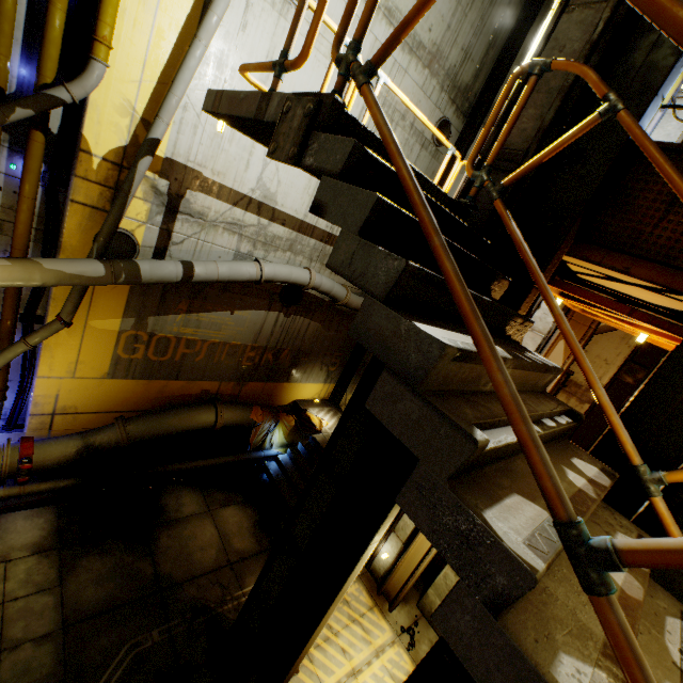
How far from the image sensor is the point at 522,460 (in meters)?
1.96

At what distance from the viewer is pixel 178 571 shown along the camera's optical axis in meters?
7.21

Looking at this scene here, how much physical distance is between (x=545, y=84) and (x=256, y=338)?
899 cm

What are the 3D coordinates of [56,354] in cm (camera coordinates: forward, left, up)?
(765, 640, -30)

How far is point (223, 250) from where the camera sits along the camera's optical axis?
28.5 feet

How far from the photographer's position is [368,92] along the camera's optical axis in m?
2.14

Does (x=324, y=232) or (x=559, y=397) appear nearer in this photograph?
(x=559, y=397)

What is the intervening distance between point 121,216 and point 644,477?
844cm

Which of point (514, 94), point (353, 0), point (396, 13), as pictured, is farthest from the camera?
point (396, 13)

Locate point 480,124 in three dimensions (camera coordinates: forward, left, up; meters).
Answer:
(11.02, -4.49, 7.01)

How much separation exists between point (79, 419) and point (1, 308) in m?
3.15

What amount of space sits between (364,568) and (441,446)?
9672 mm

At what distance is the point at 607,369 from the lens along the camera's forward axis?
26.7 ft

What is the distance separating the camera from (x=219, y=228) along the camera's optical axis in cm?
835

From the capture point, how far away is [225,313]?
9609 mm

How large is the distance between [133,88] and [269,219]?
3.62 meters

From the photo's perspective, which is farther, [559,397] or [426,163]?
[426,163]

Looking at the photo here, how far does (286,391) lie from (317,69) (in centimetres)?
954

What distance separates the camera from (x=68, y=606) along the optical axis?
5.96 meters

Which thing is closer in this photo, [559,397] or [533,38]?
[559,397]

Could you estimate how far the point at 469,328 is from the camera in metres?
1.52

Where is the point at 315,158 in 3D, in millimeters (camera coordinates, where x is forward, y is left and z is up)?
(2229, 171, 1194)

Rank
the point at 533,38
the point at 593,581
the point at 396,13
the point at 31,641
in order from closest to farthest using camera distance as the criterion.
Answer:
the point at 593,581 < the point at 31,641 < the point at 396,13 < the point at 533,38
